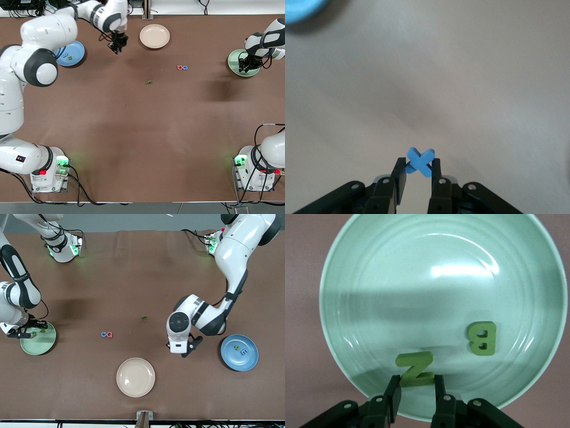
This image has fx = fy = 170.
Q: Which is the more faraway one, the spot at (295, 362) or the mint green plate at (374, 280)?
A: Seen from the camera, of the spot at (295, 362) and the mint green plate at (374, 280) the further one is the spot at (295, 362).
Q: What is the distance between the camera and the spot at (526, 410)?
A: The estimated depth of the spot at (526, 410) from the camera is 178 millimeters.
Q: Depth estimate for the spot at (359, 412), please.
A: The z-distance from the camera to the spot at (359, 412) is 109 millimeters.
Q: Depth reading at the spot at (386, 229)?
A: In this image, the depth of the spot at (386, 229) is roughly 144 millimeters.
Q: Is the spot at (548, 346) less than 200 millimeters from the camera? Return a boolean.
A: True
Q: Along the viewing direction, how far away is the spot at (546, 319)?
A: The estimated depth of the spot at (546, 319) from the camera is 139 millimeters.
Q: Quick sanity check: the spot at (471, 332) more than 100 millimeters out from the camera? Return a boolean.
A: True
